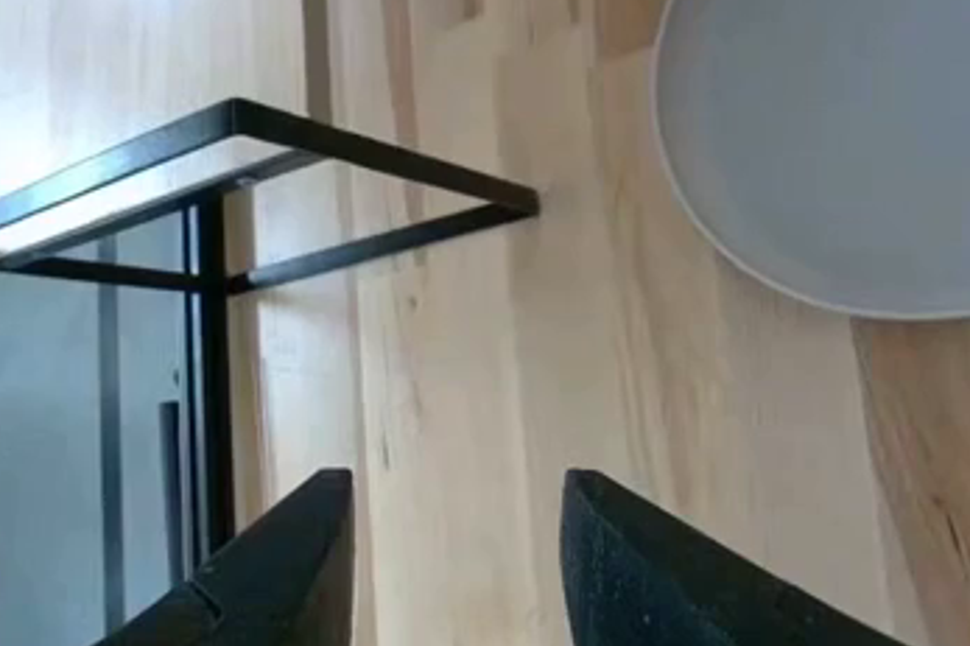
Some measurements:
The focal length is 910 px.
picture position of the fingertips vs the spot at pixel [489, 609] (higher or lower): higher
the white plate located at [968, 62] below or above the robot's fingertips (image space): above
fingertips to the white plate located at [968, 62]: 0.29 m
